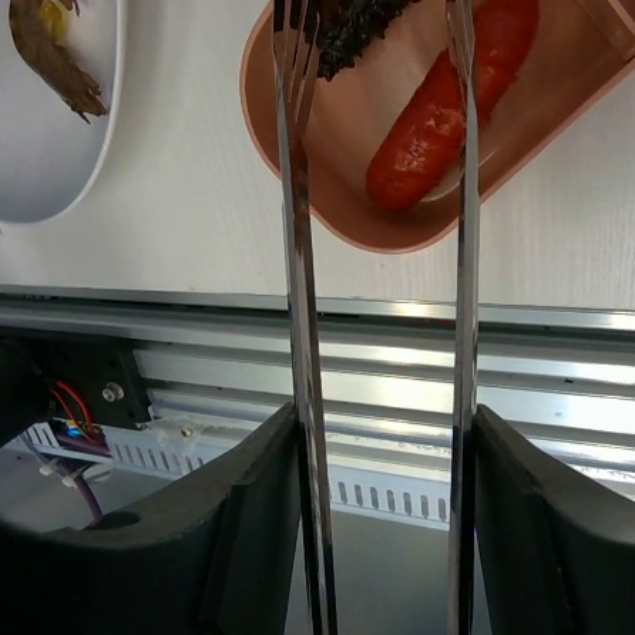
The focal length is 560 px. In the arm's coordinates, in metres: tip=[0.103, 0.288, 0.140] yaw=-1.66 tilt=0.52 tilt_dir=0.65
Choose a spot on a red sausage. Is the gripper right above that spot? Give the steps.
Red sausage: pixel (420, 147)
Where the gripper would land: (488, 261)
Offset right in the picture ≈ -0.023 m
Offset up in the picture ≈ 0.053 m
Picture right, in the arm's axes = (cos(yaw), sin(yaw)) = (cos(-1.66), sin(-1.66)) = (-0.089, -0.996)
Picture up, in the arm's axes = (-sin(yaw), cos(yaw)) = (0.996, -0.089)
Move = offset right * picture right + offset up * picture up = -0.023 * (-0.089, -0.996) + 0.053 * (0.996, -0.089) = (0.055, 0.018) m
New position = tip + move = (0.103, 0.288) + (0.055, 0.018) = (0.158, 0.306) m
Distance to move = sqrt(0.055^2 + 0.018^2) = 0.058 m
Lined up (within 0.02 m)? 0.058 >= 0.02, so no
